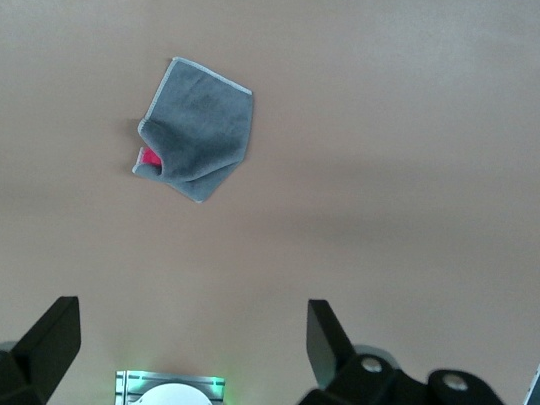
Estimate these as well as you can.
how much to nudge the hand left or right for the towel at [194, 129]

0.026 m left to line up with the towel at [194, 129].

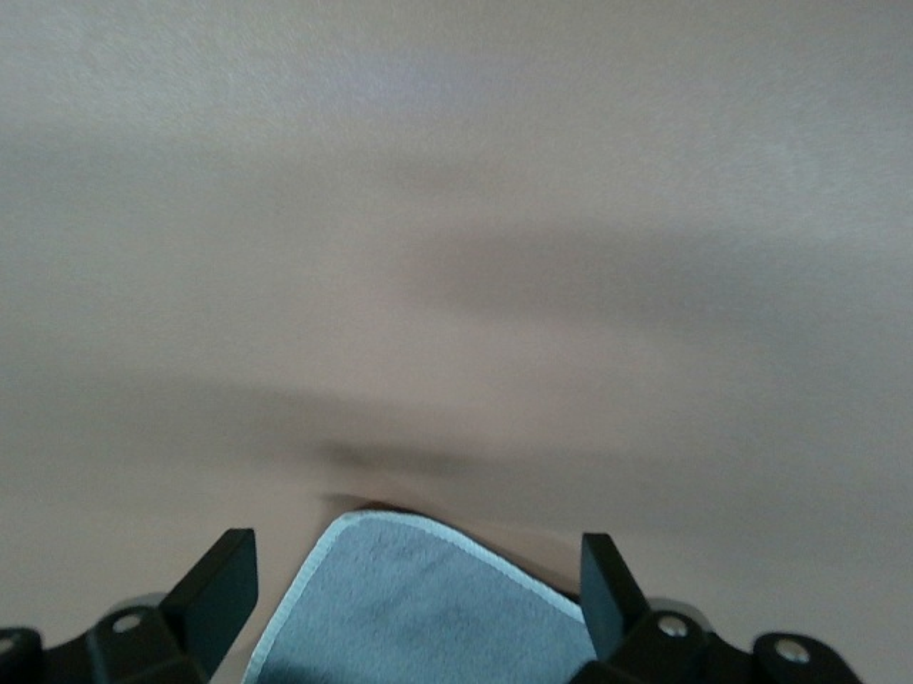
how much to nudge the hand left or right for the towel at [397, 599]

0.016 m left to line up with the towel at [397, 599].

